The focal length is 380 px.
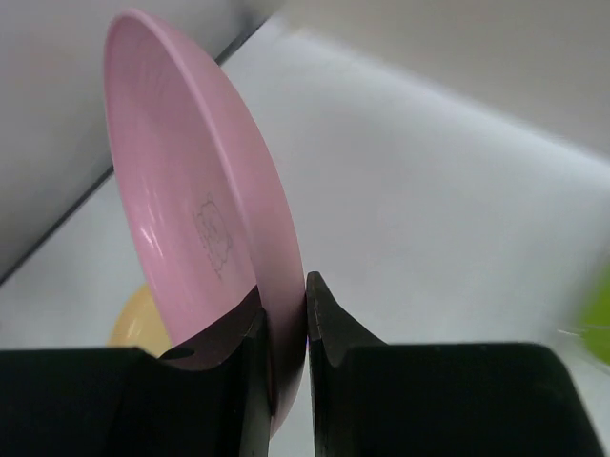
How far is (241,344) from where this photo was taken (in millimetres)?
78

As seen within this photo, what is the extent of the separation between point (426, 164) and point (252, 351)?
478 mm

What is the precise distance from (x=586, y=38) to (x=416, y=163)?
21.6 cm

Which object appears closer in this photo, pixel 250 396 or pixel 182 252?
pixel 250 396

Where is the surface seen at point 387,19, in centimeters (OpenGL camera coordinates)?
(11.0, 28.9, -50.9)

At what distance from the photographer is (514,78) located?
448 mm

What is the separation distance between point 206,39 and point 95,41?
0.21 m

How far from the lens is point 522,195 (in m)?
0.46

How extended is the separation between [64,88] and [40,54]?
0.06 m

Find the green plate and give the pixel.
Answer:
[600,314]

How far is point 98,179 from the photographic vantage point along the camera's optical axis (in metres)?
0.69

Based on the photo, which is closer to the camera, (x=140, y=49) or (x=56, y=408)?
(x=56, y=408)

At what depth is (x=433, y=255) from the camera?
455 millimetres

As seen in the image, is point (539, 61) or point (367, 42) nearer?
point (539, 61)

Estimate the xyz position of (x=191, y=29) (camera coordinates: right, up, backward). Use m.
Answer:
(-0.212, 0.371, -0.683)

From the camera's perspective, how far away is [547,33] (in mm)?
385

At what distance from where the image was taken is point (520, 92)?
17.97 inches

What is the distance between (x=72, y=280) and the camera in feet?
1.81
